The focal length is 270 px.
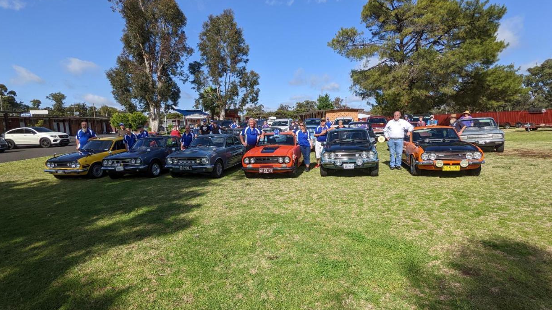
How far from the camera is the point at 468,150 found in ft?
23.0

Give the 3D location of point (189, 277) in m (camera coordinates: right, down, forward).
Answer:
(-0.98, 1.39, 3.02)

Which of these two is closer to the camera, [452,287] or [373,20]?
[452,287]

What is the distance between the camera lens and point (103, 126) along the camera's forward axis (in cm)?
5516

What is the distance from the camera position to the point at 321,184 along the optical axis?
7.25m

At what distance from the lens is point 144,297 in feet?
8.92

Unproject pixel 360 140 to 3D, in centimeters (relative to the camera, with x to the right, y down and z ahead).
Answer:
(268, -47, 850)

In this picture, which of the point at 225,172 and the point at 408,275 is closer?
the point at 408,275

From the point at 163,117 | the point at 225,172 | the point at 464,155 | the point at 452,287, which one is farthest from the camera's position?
the point at 163,117

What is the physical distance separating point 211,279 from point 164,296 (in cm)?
48

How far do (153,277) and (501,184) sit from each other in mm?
7551

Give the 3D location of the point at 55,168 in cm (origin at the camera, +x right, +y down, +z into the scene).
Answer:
(-709, 45, 862)

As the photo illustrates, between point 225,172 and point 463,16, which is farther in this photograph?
point 463,16

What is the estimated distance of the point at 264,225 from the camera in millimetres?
4455

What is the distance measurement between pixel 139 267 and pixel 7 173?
10.9 metres

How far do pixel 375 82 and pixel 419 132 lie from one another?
19.6 meters

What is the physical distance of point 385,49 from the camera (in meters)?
26.4

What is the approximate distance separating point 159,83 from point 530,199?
31379mm

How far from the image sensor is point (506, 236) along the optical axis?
3.69 meters

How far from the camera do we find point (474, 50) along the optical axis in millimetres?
24240

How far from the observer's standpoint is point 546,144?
1379 cm

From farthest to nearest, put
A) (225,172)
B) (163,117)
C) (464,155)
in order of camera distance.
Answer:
(163,117) > (225,172) > (464,155)

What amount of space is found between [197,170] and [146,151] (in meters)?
2.22
